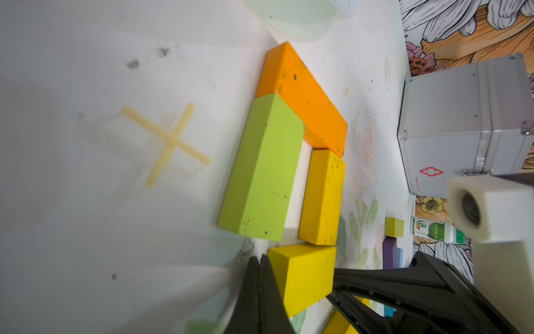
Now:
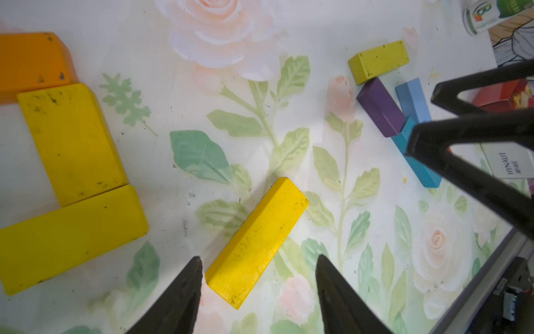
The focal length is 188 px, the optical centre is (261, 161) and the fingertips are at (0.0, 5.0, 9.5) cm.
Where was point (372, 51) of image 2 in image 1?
[398, 220]
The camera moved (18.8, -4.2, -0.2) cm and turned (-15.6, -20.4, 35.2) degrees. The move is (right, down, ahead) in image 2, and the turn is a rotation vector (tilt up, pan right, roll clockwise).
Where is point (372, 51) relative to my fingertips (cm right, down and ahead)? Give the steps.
In image 1: (398, 220)
Lens distortion: small
Corrected for the turn = (398, 220) rotated by (15.6, 20.4, -35.2) degrees = (544, 24)
Shift in x = 544 − 372 = 172 px
Pixels from centre = 544 − 261 = 283 px
Depth = (focal length × move right − pixels from centre × move ahead) ÷ shift = (188 × 18.8 − 283 × (-0.2)) ÷ 172 = (3534.4 − (-56.6)) ÷ 172 = 3591 ÷ 172 = 20.9 cm
Right of the camera ≈ 12.4 cm
Down from the camera ≈ -11.6 cm
Offset = (right, down, depth) − fingertips = (12.4, -11.6, 20.9) − (0.0, 5.0, 9.5) = (12.4, -16.6, 11.4) cm
Is that point where the fingertips would close? no
